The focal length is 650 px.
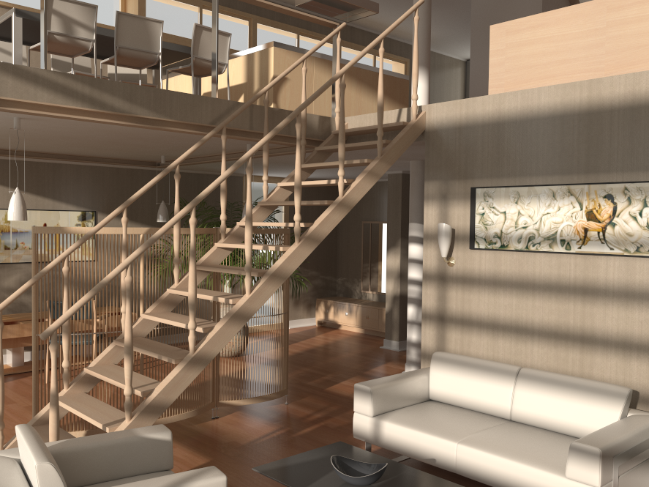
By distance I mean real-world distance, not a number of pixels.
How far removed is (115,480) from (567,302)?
3138mm

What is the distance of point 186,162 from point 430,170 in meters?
3.81

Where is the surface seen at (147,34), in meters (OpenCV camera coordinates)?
(-1.58, -1.87, 5.84)

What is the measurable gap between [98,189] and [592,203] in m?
6.07

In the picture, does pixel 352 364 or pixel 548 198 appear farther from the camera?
pixel 352 364

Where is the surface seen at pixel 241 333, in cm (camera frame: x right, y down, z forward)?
(-102, 112, 805)

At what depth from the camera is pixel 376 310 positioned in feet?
31.7

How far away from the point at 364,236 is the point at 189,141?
4696mm

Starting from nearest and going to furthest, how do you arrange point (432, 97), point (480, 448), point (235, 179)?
point (480, 448) < point (235, 179) < point (432, 97)

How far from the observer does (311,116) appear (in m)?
6.01

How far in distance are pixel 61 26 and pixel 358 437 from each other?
158 inches

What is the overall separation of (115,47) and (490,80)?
320 cm

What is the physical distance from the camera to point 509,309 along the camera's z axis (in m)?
4.88

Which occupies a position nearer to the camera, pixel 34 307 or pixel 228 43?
pixel 34 307

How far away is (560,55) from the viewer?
15.7ft

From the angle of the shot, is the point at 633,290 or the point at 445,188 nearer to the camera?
the point at 633,290

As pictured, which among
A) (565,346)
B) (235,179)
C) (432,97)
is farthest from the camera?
(432,97)

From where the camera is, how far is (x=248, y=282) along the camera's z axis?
4.29 m

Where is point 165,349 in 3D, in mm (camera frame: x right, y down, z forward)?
(-1049, 702, 4299)

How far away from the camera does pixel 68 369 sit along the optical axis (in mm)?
4437

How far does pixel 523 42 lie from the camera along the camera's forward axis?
16.4ft

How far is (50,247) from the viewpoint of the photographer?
309 inches

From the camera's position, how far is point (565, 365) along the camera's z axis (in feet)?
14.9
